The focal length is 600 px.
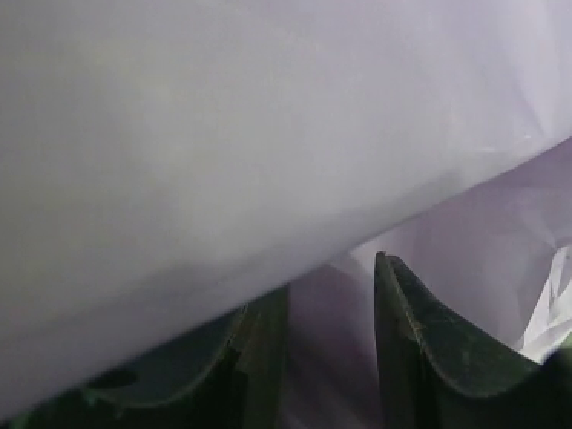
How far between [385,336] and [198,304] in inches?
1.38

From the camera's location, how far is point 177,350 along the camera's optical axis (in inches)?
3.44

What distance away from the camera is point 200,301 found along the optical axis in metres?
0.095

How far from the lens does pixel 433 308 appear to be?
10.2cm

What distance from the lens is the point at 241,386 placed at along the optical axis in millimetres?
80

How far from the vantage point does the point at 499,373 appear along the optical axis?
0.238ft

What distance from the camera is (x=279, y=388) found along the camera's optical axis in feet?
0.418

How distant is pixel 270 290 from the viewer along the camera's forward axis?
0.367 ft

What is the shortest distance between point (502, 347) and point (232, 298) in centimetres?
4.3

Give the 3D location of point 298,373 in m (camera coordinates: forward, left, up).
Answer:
(0.140, -0.003, -0.036)

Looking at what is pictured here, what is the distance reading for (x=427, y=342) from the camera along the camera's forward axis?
0.283 feet

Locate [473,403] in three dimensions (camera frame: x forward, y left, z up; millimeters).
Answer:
(42, -13, -13)

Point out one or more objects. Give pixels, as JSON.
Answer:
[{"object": "lilac paper", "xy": [310, 49]}]
